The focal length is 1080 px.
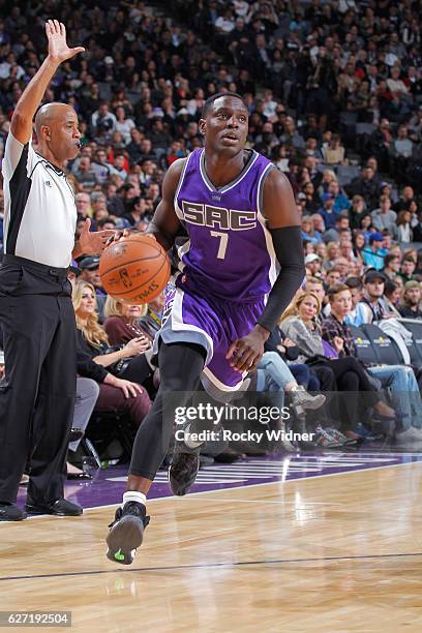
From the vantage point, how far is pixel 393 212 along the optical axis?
1677 cm

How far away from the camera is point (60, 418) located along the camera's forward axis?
5230 mm

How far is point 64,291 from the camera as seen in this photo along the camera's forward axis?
518 centimetres

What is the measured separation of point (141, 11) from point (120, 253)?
15.6 meters

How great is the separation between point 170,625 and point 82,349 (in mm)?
4398

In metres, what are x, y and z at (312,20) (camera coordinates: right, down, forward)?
(2.03, -5.91, 21.47)

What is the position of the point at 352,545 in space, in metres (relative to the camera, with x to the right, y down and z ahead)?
(0.57, 0.93, 4.36)

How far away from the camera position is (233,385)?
4594 mm

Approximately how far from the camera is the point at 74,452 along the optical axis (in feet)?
23.4

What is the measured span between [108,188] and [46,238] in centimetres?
736

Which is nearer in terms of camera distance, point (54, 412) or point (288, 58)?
point (54, 412)

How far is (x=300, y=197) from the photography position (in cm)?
1560

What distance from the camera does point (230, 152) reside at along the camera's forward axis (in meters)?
4.30

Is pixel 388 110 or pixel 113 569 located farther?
pixel 388 110

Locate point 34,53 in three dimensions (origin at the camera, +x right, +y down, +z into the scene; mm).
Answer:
(-2625, -3919, 16016)

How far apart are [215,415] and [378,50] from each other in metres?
14.9

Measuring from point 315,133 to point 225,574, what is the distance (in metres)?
15.7

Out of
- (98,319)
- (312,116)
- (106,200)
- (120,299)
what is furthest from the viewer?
(312,116)

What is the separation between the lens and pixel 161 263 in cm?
435

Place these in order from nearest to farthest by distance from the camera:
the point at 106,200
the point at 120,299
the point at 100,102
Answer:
1. the point at 120,299
2. the point at 106,200
3. the point at 100,102

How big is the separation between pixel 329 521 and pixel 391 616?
6.48ft

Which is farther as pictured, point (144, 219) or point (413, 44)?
point (413, 44)

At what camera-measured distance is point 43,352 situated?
201 inches
